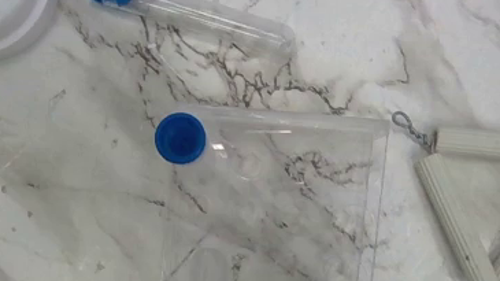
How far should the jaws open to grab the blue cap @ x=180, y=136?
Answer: About 1.4 cm.
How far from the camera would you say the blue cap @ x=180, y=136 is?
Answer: About 15.7 cm.
